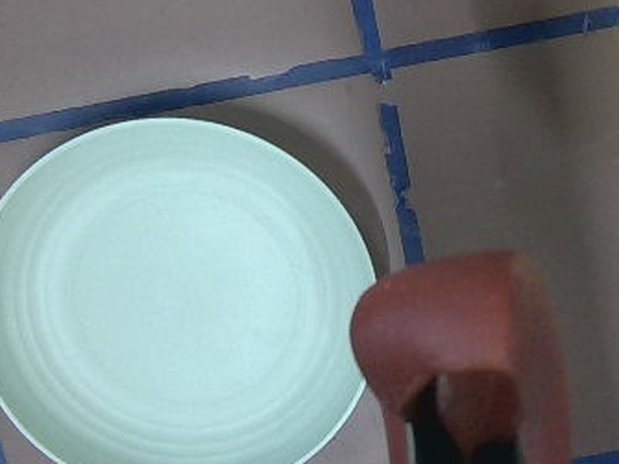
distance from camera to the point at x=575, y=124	420 mm
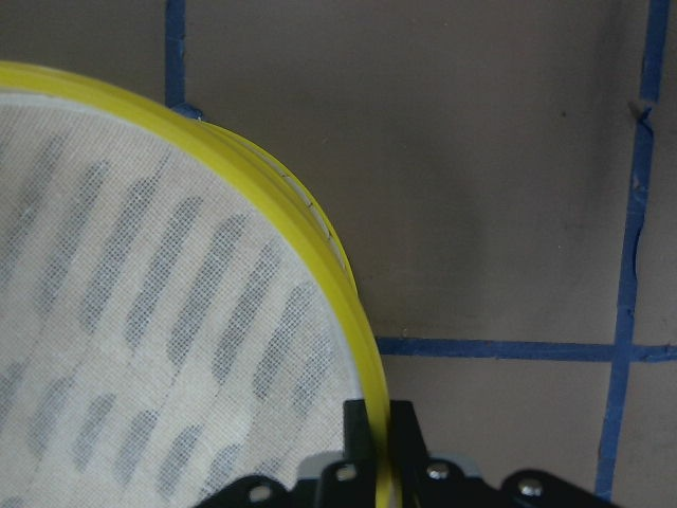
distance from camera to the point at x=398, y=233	261 mm
